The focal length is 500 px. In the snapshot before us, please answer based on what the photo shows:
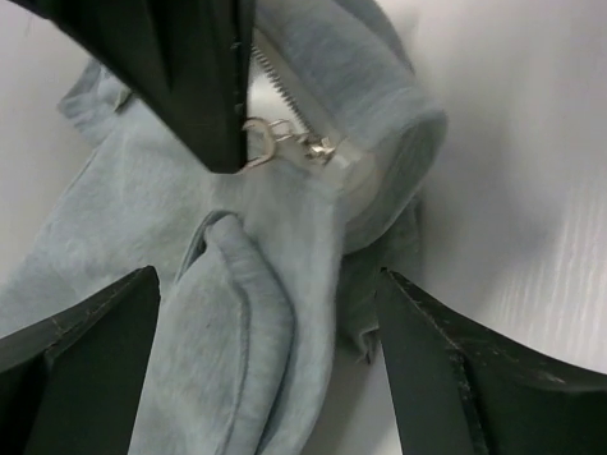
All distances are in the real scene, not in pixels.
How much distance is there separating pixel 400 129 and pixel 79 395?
0.454 feet

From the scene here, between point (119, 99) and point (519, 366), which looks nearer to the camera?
point (519, 366)

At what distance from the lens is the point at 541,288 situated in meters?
0.227

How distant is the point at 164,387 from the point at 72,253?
22.5 cm

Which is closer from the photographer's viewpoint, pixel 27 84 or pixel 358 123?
pixel 358 123

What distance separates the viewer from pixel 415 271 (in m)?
0.274

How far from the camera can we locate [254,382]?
26.0 centimetres

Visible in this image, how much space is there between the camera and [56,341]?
0.090m

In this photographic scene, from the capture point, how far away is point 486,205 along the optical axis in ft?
0.852

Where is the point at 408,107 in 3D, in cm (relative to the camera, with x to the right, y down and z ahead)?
(3.9, -4.4, 18.5)

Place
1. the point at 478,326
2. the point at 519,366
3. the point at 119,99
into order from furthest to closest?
the point at 119,99 → the point at 478,326 → the point at 519,366

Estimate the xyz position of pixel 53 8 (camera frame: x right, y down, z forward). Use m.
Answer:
(-0.084, -0.074, 0.163)

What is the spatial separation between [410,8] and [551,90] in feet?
0.436

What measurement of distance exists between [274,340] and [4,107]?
1.963 feet

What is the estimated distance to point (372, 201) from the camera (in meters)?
0.224

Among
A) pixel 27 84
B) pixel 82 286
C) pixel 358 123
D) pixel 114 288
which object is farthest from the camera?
pixel 27 84

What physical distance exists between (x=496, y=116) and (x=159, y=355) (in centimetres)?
22.9

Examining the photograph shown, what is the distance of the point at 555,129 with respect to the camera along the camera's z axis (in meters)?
0.244

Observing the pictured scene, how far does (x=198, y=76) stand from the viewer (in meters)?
0.172

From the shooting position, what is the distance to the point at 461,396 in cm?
8.0

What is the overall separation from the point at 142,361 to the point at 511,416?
10.2 cm

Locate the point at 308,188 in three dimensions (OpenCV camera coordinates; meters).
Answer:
(0.002, -0.016, 0.206)

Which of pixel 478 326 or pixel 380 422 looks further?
pixel 380 422
